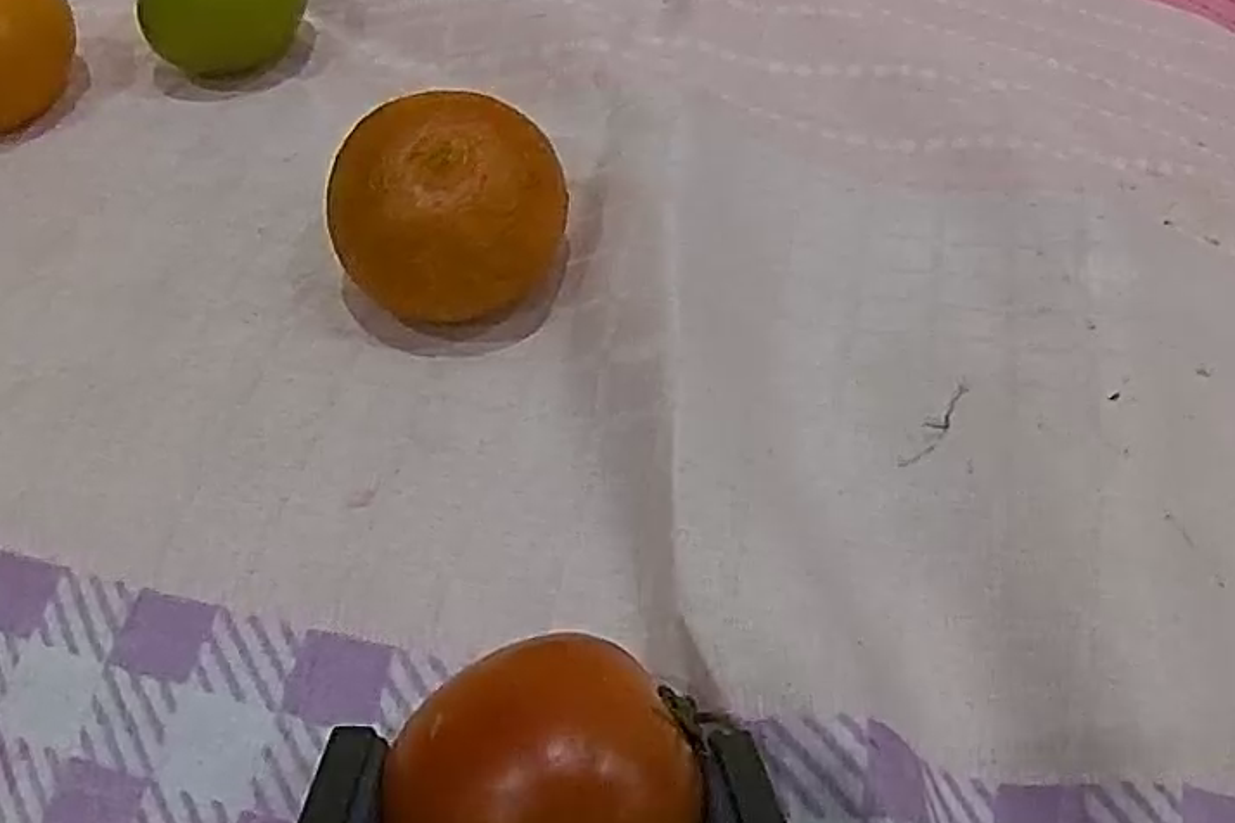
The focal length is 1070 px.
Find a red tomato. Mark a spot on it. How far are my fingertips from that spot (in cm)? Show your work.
Where the fingertips would meet: at (545, 783), depth ≈ 12.9 cm
Red tomato: at (542, 792), depth ≈ 10.0 cm
Forward = object depth − fingertip depth = 10.0 − 12.9 = -2.9 cm
Right of the fingertips ≈ -0.1 cm
Down from the fingertips ≈ -0.7 cm
Total distance = √(forward² + right² + down²) = √((-2.9)² + (-0.1)² + (-0.7)²) = 3.0 cm
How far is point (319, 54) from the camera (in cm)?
21.4
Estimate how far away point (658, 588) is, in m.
0.140
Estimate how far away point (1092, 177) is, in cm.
19.5
